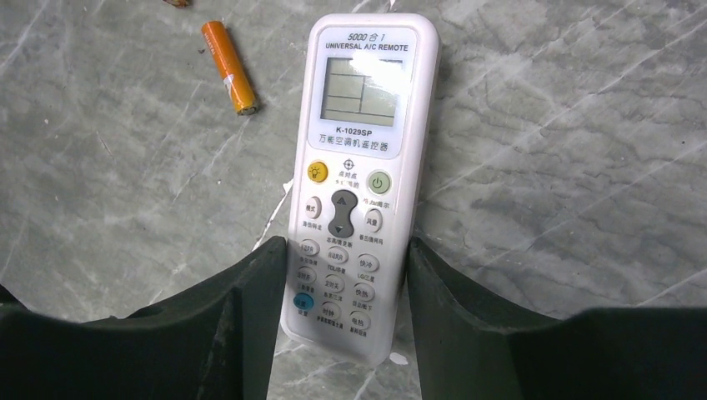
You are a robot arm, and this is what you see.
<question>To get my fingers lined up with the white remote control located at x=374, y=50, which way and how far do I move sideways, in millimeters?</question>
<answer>11 millimeters right, roughly.</answer>
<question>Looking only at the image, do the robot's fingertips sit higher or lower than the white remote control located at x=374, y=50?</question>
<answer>In the image, the robot's fingertips appear lower than the white remote control located at x=374, y=50.</answer>
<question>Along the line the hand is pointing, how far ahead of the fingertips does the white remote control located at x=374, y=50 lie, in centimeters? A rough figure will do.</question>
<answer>Roughly 4 centimeters ahead of the tips.</answer>
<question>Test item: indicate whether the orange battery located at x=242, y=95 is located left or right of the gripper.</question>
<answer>Left for the orange battery located at x=242, y=95.</answer>
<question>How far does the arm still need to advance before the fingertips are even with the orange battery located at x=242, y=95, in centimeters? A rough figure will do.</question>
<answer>Roughly 6 centimeters.</answer>
